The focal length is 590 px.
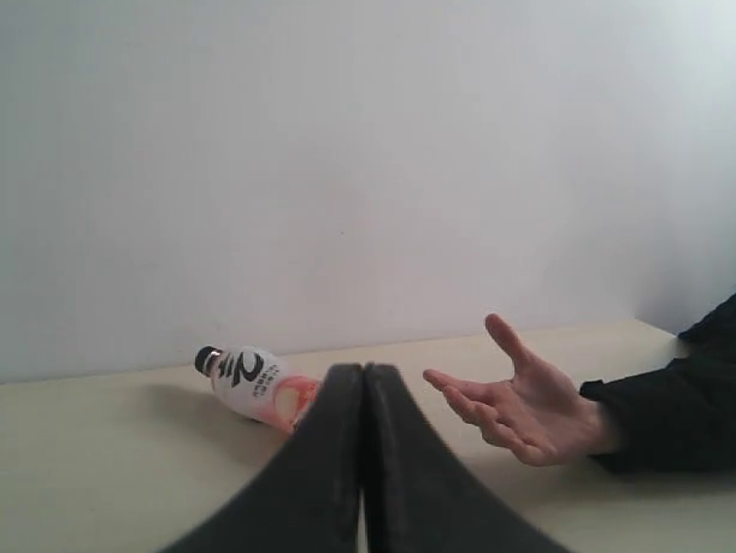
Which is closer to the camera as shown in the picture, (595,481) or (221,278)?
(595,481)

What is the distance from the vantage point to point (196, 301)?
0.696 meters

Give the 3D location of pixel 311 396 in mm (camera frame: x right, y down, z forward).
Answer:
(-53, 112, 558)

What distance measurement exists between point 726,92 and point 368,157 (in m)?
0.715

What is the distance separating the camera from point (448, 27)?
0.729m

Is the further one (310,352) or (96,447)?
(310,352)

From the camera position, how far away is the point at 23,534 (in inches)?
16.93

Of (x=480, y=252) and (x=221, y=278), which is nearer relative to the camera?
(x=221, y=278)

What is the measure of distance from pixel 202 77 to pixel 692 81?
0.807 m

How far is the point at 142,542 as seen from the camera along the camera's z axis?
43.7 cm

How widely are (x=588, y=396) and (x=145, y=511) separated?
0.394m

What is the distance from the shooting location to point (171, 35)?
22.94 inches

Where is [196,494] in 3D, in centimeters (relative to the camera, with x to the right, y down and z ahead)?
(-14.0, 17.7, 49.6)

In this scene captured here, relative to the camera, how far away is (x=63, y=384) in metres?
0.636

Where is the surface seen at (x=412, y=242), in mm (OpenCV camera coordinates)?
(62, -47, 819)

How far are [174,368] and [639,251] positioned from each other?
2.669ft

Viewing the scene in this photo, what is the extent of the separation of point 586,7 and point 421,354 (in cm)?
53.6

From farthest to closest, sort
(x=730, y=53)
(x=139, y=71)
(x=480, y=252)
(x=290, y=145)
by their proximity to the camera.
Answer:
(x=730, y=53) → (x=480, y=252) → (x=290, y=145) → (x=139, y=71)

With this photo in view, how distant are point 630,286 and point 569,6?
20.46 inches

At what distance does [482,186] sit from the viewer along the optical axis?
2.764ft

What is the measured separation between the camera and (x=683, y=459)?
0.578m

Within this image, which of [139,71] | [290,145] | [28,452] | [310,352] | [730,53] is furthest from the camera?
[730,53]

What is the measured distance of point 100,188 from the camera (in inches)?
23.66
